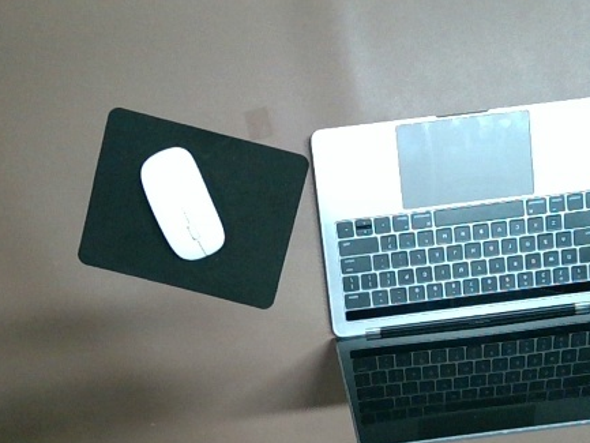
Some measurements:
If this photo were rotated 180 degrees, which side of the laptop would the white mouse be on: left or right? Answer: right
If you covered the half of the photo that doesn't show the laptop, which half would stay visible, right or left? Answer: right
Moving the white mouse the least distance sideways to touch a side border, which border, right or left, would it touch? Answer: left
